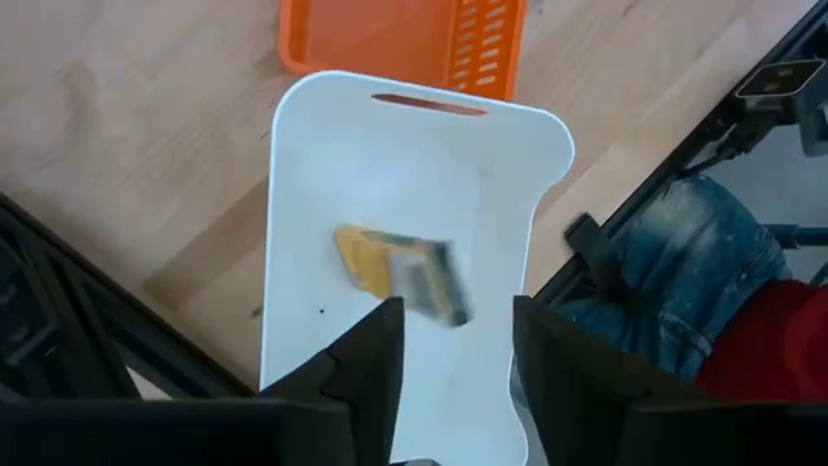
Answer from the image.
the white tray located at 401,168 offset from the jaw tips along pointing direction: 6.2 inches
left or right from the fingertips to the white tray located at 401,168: Left
